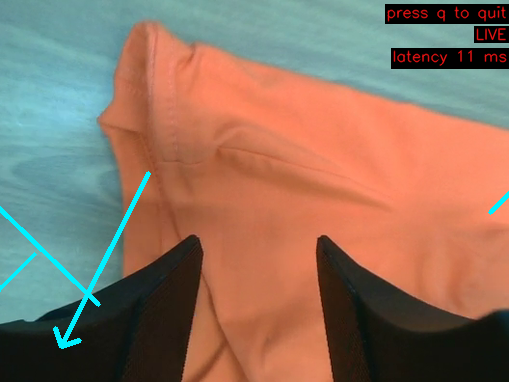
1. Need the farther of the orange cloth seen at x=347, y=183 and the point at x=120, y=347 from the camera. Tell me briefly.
The orange cloth seen at x=347, y=183 lies farther out.
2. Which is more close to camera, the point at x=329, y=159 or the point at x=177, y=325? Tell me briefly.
The point at x=177, y=325, by the look of it.
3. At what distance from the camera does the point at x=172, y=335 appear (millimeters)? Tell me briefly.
Close to 105 mm.
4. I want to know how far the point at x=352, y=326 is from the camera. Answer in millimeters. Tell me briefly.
Maybe 80 mm.
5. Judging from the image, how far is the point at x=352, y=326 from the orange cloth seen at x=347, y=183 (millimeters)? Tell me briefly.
Best guess: 152 mm.
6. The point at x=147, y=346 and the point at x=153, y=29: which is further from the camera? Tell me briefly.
I think the point at x=153, y=29.
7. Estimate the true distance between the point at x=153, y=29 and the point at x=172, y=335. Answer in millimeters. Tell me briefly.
My estimate is 137 mm.
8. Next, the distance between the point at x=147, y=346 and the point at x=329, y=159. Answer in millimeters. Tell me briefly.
I'd say 156 mm.
